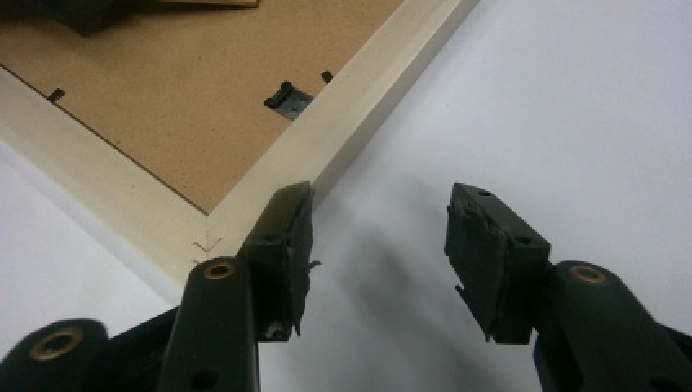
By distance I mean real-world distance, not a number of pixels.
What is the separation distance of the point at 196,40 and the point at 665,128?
0.211 meters

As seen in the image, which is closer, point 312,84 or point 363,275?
point 363,275

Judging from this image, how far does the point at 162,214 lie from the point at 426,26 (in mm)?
131

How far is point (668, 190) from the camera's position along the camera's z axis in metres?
0.137

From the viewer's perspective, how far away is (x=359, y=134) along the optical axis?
131 millimetres

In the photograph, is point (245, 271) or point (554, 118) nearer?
point (245, 271)

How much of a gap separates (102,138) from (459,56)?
0.160 m

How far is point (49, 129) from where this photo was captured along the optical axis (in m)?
0.134

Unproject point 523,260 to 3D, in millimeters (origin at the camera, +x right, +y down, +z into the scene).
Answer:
(35, 13, 69)

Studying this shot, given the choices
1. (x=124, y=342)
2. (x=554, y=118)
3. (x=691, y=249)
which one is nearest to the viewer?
(x=124, y=342)

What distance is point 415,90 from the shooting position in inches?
6.49

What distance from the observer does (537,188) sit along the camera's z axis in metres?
0.141

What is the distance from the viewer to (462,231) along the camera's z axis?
9.1 cm

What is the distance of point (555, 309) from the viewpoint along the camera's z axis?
0.207 ft

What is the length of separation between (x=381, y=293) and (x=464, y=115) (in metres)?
0.087

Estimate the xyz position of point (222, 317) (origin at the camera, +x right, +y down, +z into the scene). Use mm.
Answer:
(-20, 20, 57)

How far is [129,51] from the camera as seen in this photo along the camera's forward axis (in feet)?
0.544
